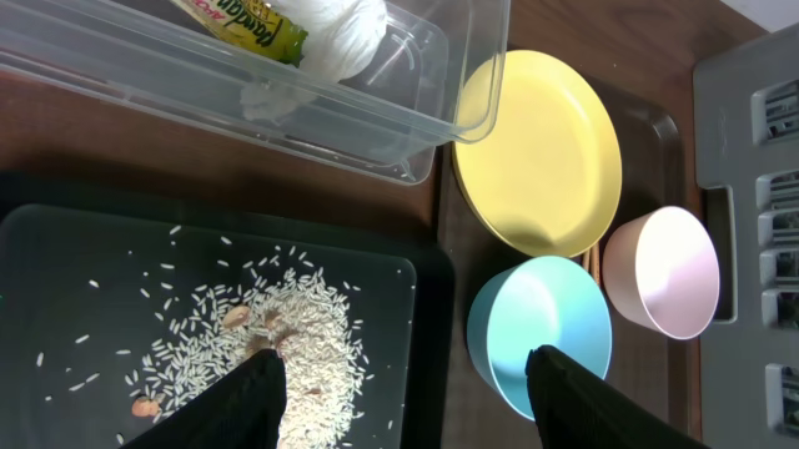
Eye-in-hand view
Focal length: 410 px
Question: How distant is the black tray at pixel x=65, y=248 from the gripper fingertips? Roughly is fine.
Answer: 22 cm.

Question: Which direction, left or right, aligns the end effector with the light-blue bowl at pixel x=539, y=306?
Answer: Right.

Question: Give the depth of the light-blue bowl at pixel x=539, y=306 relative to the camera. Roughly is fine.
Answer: 33 cm.

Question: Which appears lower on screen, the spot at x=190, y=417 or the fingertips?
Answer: The spot at x=190, y=417.

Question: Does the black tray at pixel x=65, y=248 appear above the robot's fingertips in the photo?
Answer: Yes.

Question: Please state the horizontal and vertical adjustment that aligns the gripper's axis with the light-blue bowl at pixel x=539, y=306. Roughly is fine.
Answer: Right 11 cm / down 14 cm.

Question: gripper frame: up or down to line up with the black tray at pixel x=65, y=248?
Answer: Down.

